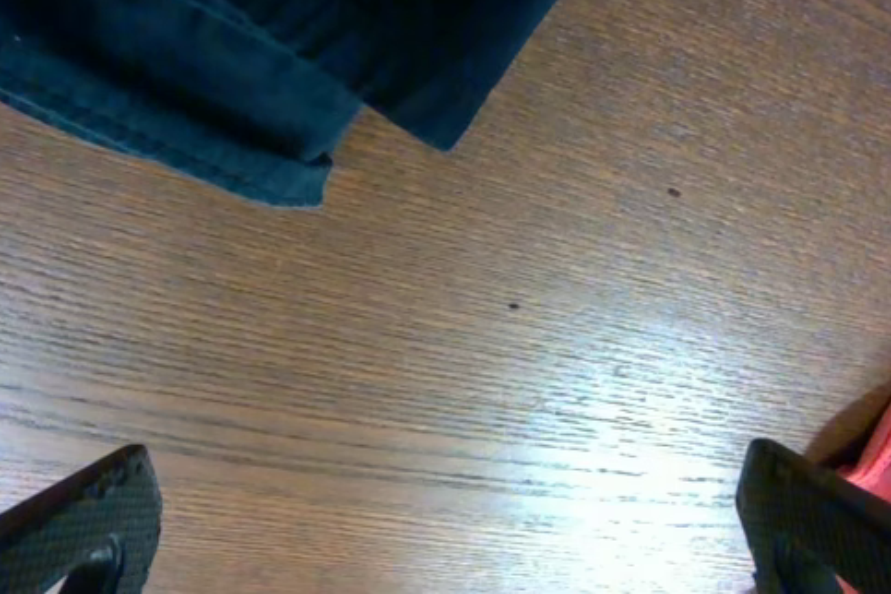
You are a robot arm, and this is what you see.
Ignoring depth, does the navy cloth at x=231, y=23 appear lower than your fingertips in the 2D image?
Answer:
No.
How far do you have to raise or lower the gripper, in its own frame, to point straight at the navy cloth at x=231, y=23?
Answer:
6.5 cm up.
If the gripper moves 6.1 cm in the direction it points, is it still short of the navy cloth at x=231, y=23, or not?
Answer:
No.
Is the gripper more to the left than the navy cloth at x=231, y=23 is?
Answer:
No.
